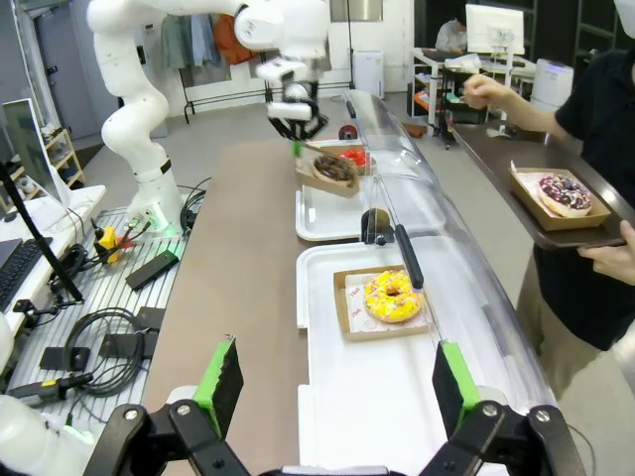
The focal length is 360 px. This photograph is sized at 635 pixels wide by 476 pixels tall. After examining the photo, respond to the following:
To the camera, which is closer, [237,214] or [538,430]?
[538,430]

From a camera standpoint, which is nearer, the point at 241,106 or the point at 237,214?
the point at 237,214

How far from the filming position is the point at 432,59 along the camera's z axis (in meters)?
2.80

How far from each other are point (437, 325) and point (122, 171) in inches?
144.37

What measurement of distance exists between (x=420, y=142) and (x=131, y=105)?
108.50 inches

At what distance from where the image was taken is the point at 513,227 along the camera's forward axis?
2053 mm

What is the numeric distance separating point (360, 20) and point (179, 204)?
3885 millimetres

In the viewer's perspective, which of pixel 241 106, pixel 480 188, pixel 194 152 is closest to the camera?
pixel 480 188

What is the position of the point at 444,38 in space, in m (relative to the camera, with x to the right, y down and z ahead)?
(1.266, -2.095, 3.010)

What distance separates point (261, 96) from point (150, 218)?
379.8cm

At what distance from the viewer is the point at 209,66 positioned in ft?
12.82

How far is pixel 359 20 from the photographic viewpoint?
3741mm

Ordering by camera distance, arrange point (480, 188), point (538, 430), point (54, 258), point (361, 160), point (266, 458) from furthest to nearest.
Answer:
point (480, 188) → point (361, 160) → point (54, 258) → point (266, 458) → point (538, 430)

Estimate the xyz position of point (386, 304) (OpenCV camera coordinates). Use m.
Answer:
(0.103, 0.087, 0.533)

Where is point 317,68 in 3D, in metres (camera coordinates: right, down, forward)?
(-0.001, -0.339, 0.623)

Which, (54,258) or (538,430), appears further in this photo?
(54,258)

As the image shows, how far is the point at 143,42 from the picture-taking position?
315.1 centimetres

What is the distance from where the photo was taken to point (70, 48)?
3335 mm

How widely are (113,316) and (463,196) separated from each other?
2.27 m

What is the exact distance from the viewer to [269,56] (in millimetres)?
3968

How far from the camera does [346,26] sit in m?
3.78

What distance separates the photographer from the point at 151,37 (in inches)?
128.15

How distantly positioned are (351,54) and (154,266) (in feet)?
13.14
